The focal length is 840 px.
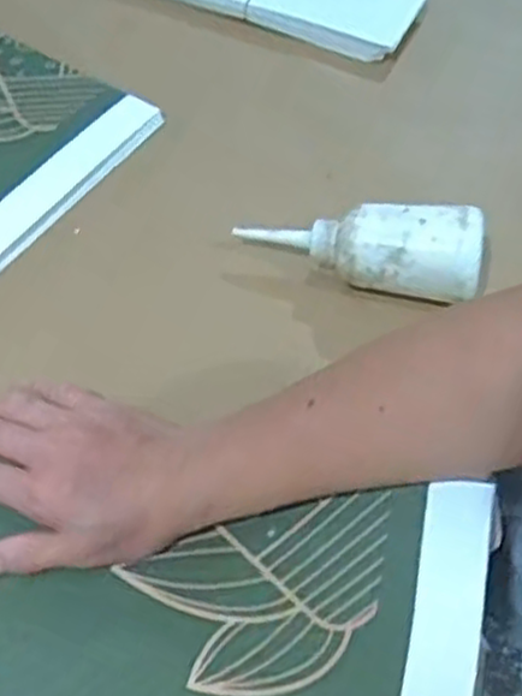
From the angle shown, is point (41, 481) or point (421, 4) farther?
point (421, 4)

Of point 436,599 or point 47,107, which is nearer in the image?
point 436,599

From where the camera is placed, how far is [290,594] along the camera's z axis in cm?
43.6

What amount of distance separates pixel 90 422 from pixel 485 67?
1.591 feet

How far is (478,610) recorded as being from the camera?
389 mm

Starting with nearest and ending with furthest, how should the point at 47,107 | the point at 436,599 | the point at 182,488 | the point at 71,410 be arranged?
the point at 436,599
the point at 182,488
the point at 71,410
the point at 47,107

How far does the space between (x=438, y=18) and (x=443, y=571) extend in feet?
1.665

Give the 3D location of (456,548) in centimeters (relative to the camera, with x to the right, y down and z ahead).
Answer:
(9.4, 9.5, 40.8)

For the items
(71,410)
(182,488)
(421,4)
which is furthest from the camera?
(421,4)

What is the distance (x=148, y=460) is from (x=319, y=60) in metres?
0.407

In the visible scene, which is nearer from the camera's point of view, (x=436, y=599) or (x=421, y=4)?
(x=436, y=599)

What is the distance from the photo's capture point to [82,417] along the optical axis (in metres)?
0.479

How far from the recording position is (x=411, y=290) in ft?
1.777

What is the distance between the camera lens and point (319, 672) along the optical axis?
1.346 feet

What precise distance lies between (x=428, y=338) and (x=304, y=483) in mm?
103

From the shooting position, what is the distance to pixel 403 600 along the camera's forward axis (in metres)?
0.409

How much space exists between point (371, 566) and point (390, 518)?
0.98 inches

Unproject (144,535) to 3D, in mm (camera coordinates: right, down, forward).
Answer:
(-59, 95, 448)

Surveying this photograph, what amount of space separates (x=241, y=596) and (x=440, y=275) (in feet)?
0.740

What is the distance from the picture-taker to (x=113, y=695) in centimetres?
44.3

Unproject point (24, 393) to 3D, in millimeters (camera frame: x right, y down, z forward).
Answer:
(-135, 25, 499)

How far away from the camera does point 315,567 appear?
435 mm

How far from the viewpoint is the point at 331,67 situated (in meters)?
0.702
